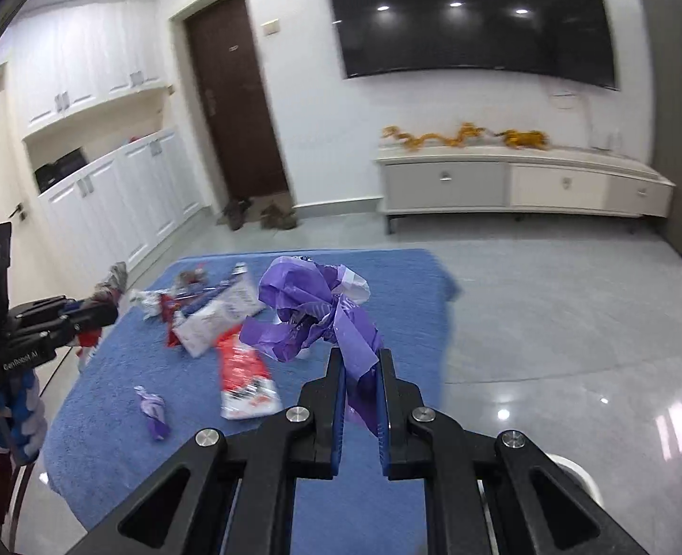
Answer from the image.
farthest of the spot at pixel x=152, y=272 and the spot at pixel x=466, y=296: The spot at pixel x=152, y=272
range to the spot at pixel x=509, y=201: 1.21 m
depth reading for the spot at pixel x=567, y=373: 0.63 m
camera depth of the spot at pixel x=534, y=202: 1.17 m
measured distance the spot at pixel x=534, y=202 to the spot at pixel x=312, y=195: 1.28 m
the spot at pixel x=312, y=195 depth estimate: 1.77 m
